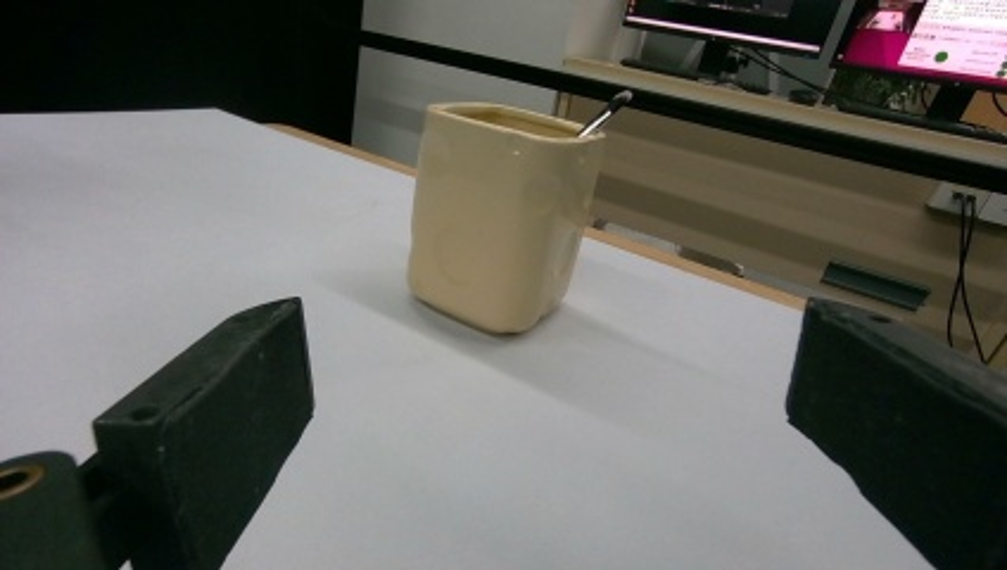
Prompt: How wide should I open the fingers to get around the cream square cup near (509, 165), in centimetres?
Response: around 9.3cm

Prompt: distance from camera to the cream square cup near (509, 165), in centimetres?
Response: around 24.0cm

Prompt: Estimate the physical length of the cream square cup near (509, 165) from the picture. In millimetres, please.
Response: around 132mm

